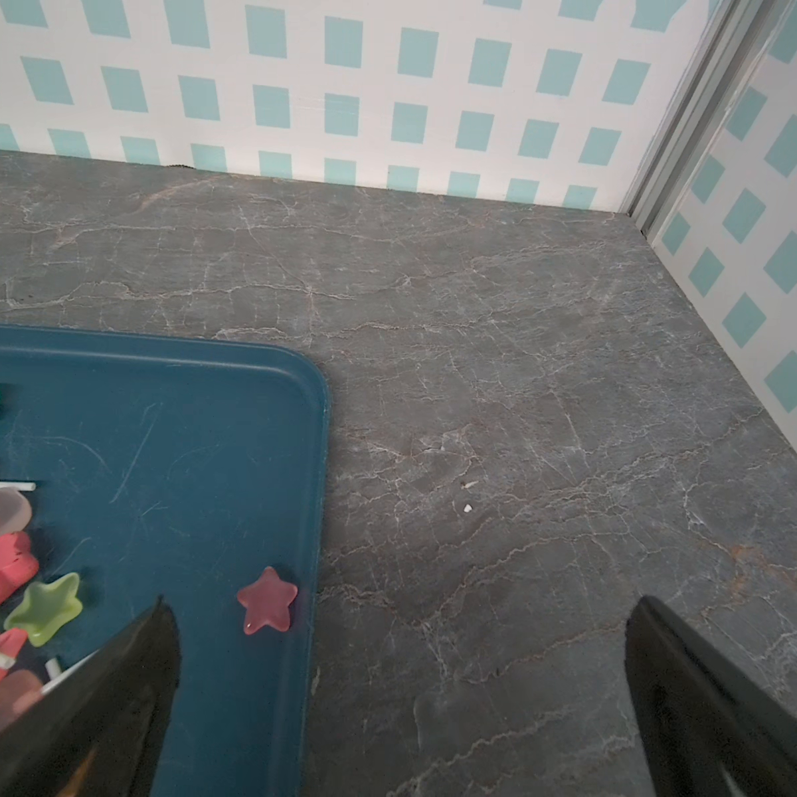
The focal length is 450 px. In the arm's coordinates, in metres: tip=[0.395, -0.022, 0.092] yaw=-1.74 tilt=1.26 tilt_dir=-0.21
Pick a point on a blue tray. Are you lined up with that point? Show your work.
Blue tray: at (164, 436)
Spot straight below the gripper: (371, 725)
Error right in the picture ≈ -0.103 m
Error up in the picture ≈ 0.101 m
Picture right, in the arm's axes = (cos(yaw), sin(yaw)) = (cos(-1.74), sin(-1.74)) = (-0.168, -0.986)
Picture up, in the arm's axes = (-sin(yaw), cos(yaw)) = (0.986, -0.168)
Move = error right * picture right + error up * picture up = -0.103 * (-0.168, -0.986) + 0.101 * (0.986, -0.168) = (0.117, 0.085) m
New position = tip + move = (0.395, -0.022) + (0.117, 0.085) = (0.512, 0.063) m
Distance to move = sqrt(0.117^2 + 0.085^2) = 0.145 m
Lined up (within 0.02 m)? 0.145 >= 0.02, so no
